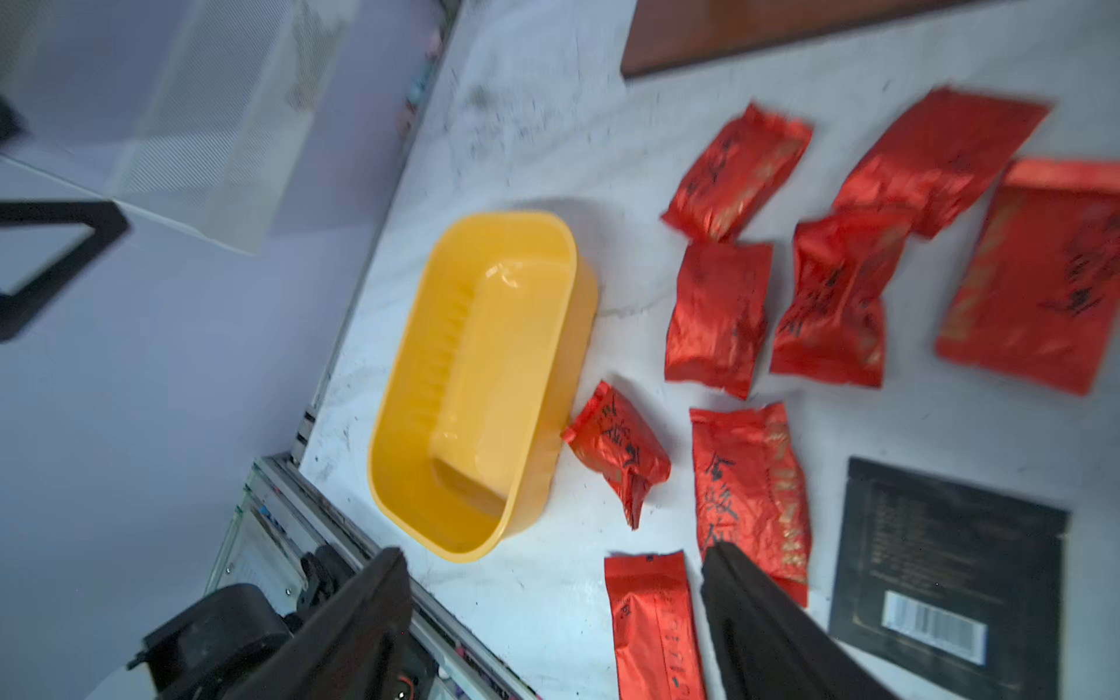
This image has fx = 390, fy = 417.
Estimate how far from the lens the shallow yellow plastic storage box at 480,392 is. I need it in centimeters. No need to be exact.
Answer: 37
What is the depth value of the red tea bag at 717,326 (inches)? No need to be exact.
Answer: 10
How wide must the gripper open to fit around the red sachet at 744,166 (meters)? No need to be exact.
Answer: 0.06
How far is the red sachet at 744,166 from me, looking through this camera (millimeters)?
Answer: 268
